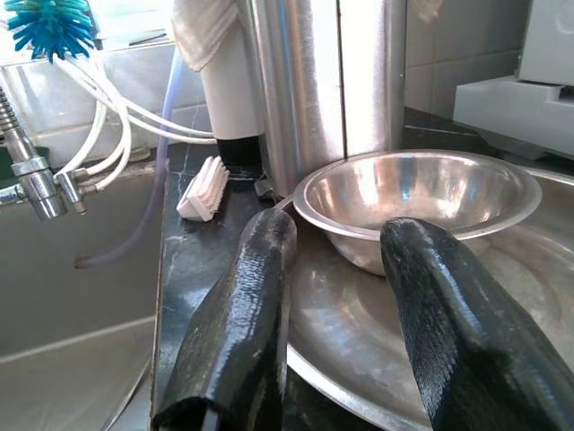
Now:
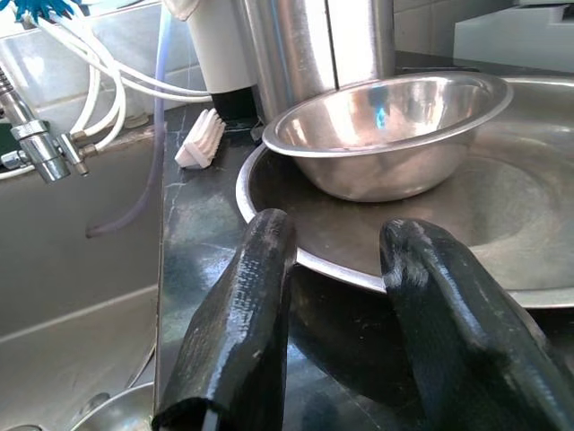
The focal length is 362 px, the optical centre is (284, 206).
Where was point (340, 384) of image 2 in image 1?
out of view
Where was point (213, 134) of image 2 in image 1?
[217, 185]
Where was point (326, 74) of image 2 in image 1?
[335, 145]
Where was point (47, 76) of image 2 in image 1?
[53, 104]
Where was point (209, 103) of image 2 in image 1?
[213, 147]
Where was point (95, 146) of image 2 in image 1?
[96, 185]
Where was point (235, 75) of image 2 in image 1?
[242, 124]
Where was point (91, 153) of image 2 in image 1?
[90, 191]
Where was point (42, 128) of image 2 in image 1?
[44, 166]
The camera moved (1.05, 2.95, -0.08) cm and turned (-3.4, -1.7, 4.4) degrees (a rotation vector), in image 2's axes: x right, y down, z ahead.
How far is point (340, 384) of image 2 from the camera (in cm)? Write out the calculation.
Match in image 1: out of view, so can't triangulate
Estimated depth: about 11.0 cm
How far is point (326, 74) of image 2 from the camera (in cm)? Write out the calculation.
Match in image 1: (335, 145)
Lens distortion: small
Without the rotation = (335, 145) rotated by (3.4, 1.7, -4.4) degrees = (341, 118)
Parallax in y = 118 - 74 = 44 px
Pixels from centre = 118 - 206 = -88 px
Depth = (focal length * move down - pixels from centre * move ahead) / parallax = (362 * 2.95 - (-88) * (-0.08)) / 44 = (1067.9 - 7.04) / 44 = 1060.86 / 44 = 24.1 cm
